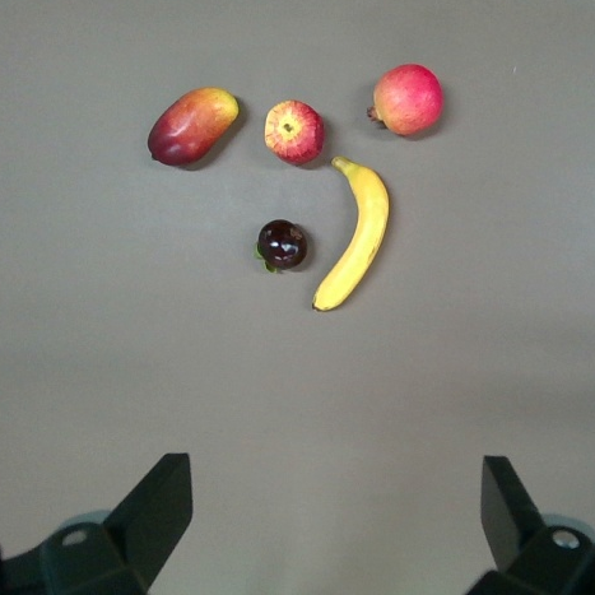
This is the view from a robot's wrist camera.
1. If you spun the picture half a turn, which of the apple or the banana would sit lower in the frame?
The apple.
2. If the items were numbered upward starting from the bottom of the picture, which of the banana or the apple gets the larger number?
The apple.
